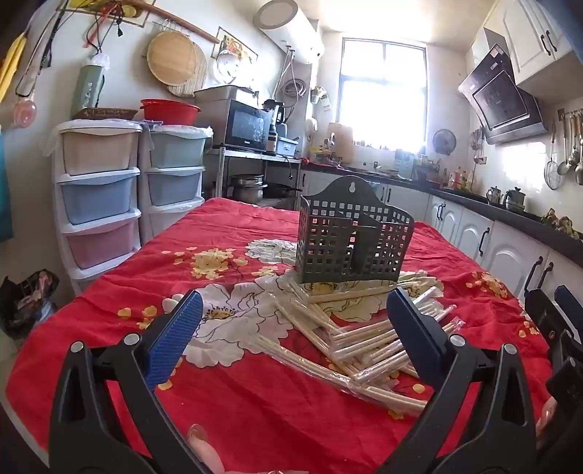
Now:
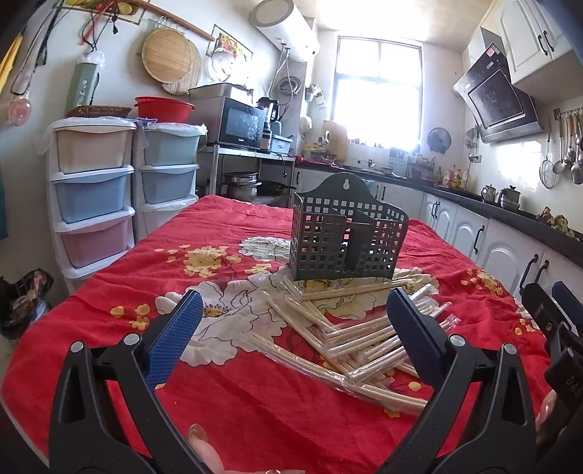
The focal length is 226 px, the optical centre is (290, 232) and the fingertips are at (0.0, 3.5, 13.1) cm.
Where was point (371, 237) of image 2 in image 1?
[377, 240]
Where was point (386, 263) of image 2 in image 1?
[391, 265]
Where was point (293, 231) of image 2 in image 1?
[299, 234]
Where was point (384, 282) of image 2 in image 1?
[390, 285]
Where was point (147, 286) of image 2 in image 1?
[154, 288]
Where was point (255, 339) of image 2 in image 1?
[261, 341]
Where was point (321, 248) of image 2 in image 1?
[327, 251]
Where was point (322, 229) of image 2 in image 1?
[328, 232]
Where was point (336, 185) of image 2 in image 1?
[342, 188]
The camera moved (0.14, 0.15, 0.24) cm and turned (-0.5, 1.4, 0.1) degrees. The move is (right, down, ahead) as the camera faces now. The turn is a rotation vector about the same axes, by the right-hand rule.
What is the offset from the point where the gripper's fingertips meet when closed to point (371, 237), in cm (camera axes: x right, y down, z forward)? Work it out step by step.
Match in image 1: (377, 240)
Lens distortion: small
Without the rotation = (377, 240) rotated by (0.5, -1.4, -0.1) degrees = (371, 238)
Shift in y = 238 - 237 = 1 px, too small to triangulate
Depth by eye: about 32.1 cm
Right of the camera: about 12.1 cm
Down from the camera: about 0.7 cm
Offset = (right, down, depth) - fingertips = (12.1, 0.7, 32.1) - (0.0, 3.5, 13.1) = (12.1, -2.8, 19.0) cm
Between the fingers? no
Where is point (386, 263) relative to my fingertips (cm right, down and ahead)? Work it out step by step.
Match in image 1: (391, 265)
Lens distortion: small
Without the rotation = (391, 265) rotated by (0.5, -1.4, -0.1) degrees = (384, 262)
Shift in x = 384 - 386 = -2 px, too small to triangulate
Depth by eye: about 34.4 cm
Right of the camera: about 15.6 cm
Down from the camera: about 5.0 cm
Offset = (right, down, depth) - fingertips = (15.6, 5.0, 34.4) - (0.0, 3.5, 13.1) = (15.6, 1.5, 21.3) cm
Between the fingers? no
